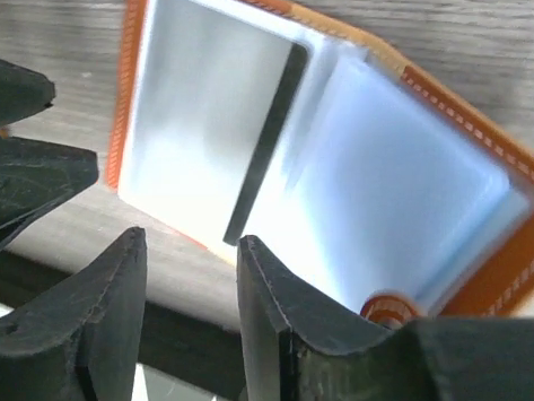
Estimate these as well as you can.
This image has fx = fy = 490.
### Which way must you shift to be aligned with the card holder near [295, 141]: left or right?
Right.

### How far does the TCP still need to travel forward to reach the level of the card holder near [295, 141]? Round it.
~0.03 meters.

